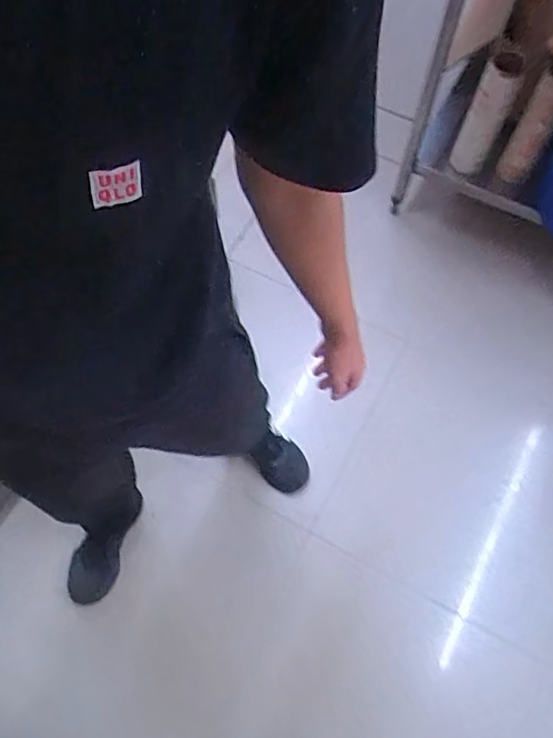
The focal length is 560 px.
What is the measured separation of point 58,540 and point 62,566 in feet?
0.212

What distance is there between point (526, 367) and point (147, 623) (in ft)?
3.926

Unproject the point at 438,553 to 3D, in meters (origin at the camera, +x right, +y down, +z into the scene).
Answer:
(0.412, 0.471, 1.436)

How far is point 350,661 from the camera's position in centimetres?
141.4

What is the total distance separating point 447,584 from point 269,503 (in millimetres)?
490

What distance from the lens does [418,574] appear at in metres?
1.434

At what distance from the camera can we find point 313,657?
140.6 centimetres

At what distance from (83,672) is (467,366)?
1267 mm

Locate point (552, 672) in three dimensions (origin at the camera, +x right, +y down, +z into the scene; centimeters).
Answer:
(73.4, 80.8, 149.6)

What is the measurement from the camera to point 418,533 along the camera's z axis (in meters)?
1.451

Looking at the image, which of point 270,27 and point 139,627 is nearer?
point 270,27

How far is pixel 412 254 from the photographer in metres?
1.747

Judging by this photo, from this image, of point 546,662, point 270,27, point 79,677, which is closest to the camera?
point 270,27

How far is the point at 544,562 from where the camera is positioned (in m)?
1.568

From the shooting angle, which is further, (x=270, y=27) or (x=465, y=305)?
(x=465, y=305)

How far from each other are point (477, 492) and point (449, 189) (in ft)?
2.757

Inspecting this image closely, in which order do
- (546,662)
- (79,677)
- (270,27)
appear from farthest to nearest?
(546,662) → (79,677) → (270,27)

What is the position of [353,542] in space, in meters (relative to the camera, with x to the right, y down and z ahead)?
(0.197, 0.444, 1.444)

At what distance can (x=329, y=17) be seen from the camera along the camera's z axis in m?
0.484

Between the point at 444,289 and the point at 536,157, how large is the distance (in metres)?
0.499

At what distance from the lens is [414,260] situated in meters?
1.780

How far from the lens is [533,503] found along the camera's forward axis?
5.220ft

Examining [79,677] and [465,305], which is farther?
[465,305]
